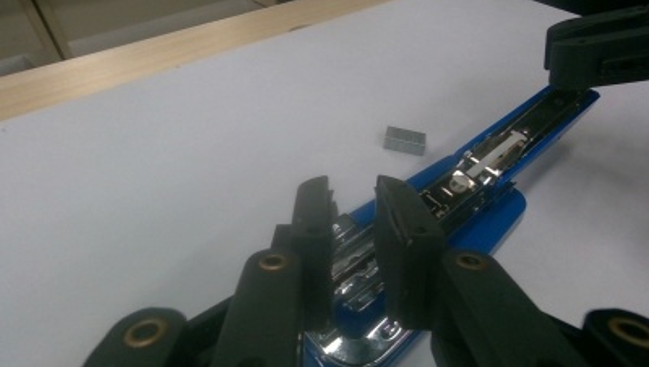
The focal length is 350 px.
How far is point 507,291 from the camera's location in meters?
0.06

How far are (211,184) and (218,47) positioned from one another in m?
0.20

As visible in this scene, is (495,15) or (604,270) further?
(495,15)

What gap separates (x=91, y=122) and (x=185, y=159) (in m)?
0.07

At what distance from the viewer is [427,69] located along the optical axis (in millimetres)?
285

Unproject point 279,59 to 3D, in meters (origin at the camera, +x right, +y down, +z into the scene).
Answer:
(-0.035, -0.098, 0.278)

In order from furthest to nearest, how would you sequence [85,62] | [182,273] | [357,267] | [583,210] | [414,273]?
[85,62] → [583,210] → [182,273] → [357,267] → [414,273]

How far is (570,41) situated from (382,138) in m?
0.10

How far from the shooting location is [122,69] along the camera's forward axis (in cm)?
29.3

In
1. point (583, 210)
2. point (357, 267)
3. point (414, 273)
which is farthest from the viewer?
point (583, 210)

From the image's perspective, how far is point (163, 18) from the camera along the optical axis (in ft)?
4.28

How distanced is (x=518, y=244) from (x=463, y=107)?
115 mm

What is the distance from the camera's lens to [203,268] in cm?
15.0

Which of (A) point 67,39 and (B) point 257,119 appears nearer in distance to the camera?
(B) point 257,119

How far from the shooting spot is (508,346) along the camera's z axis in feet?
0.17

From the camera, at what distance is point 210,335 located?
2.65 inches

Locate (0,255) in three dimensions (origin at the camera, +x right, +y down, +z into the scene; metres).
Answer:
(-0.138, 0.031, 0.146)

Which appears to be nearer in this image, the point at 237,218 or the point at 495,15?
the point at 237,218

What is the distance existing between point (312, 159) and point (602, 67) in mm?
146

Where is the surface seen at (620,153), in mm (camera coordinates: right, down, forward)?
(191, -19, 229)

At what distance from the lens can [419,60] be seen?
0.29 m

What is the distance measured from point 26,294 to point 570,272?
233 mm

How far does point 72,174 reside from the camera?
0.589ft
